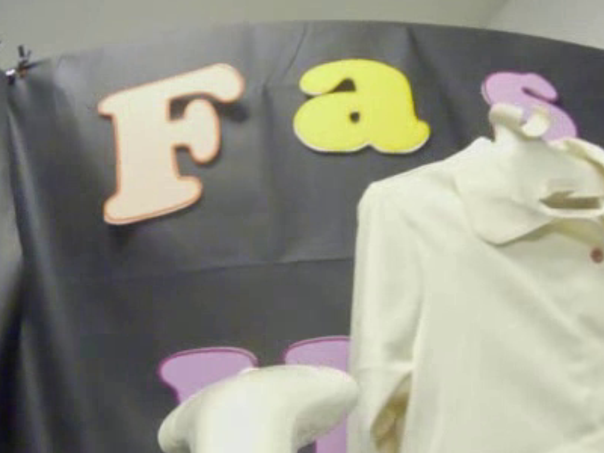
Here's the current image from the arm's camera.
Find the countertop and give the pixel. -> not in view
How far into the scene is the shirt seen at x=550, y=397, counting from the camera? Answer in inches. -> 13.4 in
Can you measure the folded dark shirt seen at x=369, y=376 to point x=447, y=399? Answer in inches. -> not in view
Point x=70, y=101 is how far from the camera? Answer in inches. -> 34.8 in
